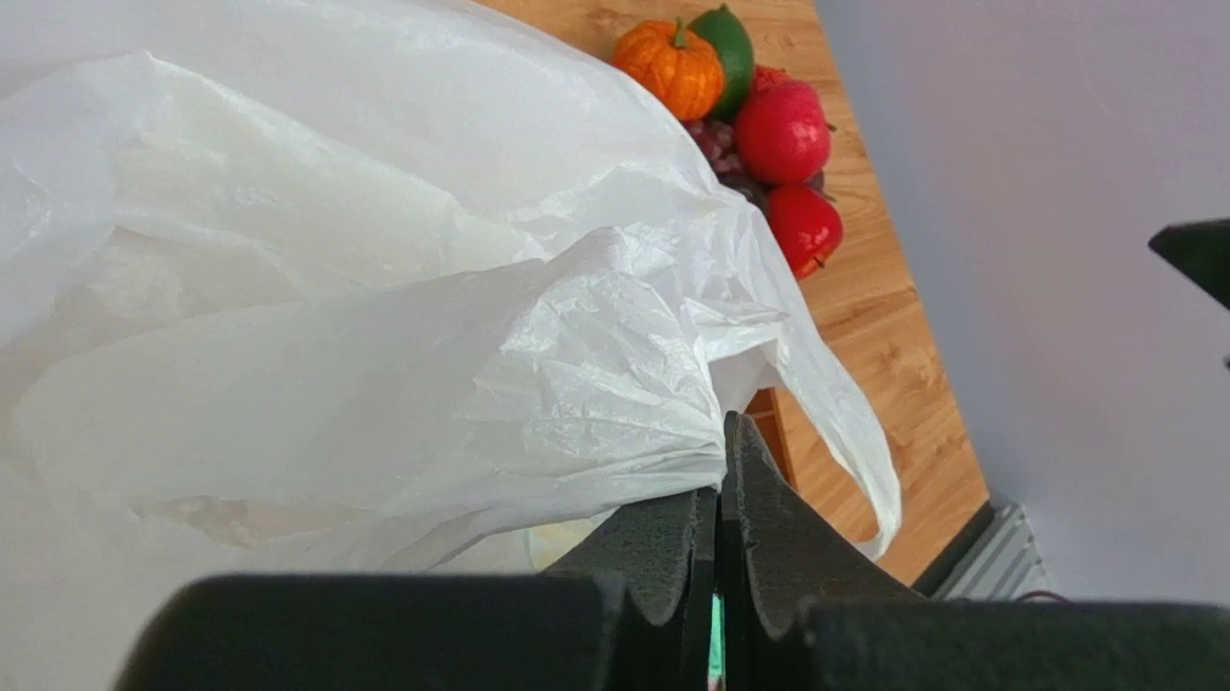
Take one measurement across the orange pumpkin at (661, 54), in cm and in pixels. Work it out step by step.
Real span ~ 7.7 cm
Edge pixels: (631, 29), (716, 100)
Span in the image = sqrt((716 - 631)**2 + (100 - 29)**2) = 111 px
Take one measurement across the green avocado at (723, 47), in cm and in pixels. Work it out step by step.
Real span ~ 7.8 cm
Edge pixels: (714, 10), (738, 109)
Span in the image = sqrt((738 - 714)**2 + (109 - 10)**2) = 102 px
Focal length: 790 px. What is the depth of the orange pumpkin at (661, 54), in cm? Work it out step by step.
Distance = focal length * real span / span in the image = 790 * 7.7 / 111 = 54.8 cm
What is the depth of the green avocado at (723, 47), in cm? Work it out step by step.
Distance = focal length * real span / span in the image = 790 * 7.8 / 102 = 60.4 cm
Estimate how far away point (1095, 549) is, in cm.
89.7
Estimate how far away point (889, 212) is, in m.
0.91
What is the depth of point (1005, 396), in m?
0.92
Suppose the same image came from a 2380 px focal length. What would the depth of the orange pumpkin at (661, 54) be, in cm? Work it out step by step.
Distance = focal length * real span / span in the image = 2380 * 7.7 / 111 = 165.1 cm
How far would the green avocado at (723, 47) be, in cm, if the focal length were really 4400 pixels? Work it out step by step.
Distance = focal length * real span / span in the image = 4400 * 7.8 / 102 = 336.5 cm
